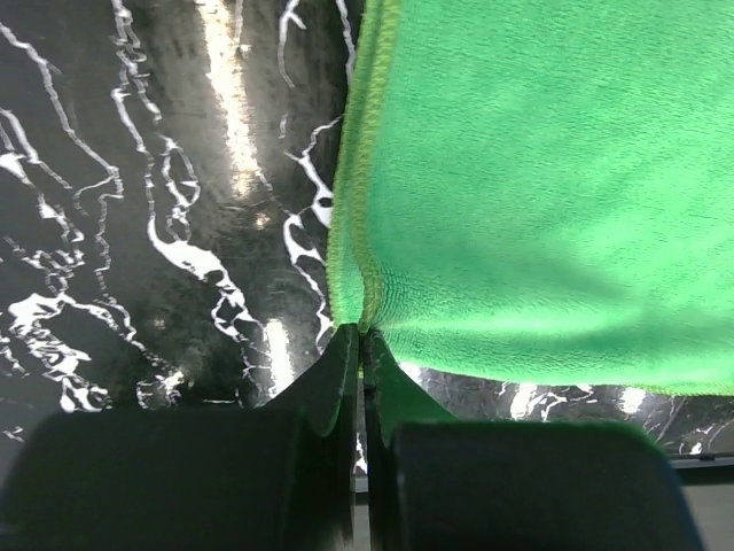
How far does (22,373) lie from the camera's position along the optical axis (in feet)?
0.740

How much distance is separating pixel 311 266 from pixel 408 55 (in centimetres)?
9.4

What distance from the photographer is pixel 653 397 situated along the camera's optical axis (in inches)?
10.48

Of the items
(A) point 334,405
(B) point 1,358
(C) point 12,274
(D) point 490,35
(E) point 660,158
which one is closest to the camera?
(A) point 334,405

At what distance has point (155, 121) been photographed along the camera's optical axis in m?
0.156

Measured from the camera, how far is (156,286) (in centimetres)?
19.8

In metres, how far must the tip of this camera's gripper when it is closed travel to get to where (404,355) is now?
0.027

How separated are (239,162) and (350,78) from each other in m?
0.051

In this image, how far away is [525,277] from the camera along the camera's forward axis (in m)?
0.175

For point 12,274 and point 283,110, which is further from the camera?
point 12,274

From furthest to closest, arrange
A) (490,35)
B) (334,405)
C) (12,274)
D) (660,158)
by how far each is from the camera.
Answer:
(12,274)
(660,158)
(490,35)
(334,405)

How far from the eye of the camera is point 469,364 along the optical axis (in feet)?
0.583

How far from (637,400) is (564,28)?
0.222 metres

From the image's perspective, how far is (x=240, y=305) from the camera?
0.207 meters

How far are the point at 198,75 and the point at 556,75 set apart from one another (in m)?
0.119

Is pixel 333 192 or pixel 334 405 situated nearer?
pixel 334 405

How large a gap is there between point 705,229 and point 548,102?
90mm

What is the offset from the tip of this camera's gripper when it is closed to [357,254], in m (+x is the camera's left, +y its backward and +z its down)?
(0.002, -0.017, -0.029)

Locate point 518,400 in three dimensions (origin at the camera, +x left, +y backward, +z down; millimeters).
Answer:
(-88, -260, 70)

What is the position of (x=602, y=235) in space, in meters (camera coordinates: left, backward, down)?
(-0.094, -0.178, -0.018)

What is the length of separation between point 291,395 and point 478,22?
0.123 meters

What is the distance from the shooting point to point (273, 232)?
18.5cm

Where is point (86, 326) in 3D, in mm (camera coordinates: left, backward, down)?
(134, -210, 22)

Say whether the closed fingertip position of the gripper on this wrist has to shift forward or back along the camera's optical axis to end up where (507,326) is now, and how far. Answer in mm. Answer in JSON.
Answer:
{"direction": "forward", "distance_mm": 26}

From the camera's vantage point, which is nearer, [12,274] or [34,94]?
[34,94]

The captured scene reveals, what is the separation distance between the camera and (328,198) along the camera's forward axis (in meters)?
0.177

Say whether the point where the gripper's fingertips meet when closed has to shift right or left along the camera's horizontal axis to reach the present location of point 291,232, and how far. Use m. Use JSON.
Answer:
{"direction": "left", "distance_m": 0.030}
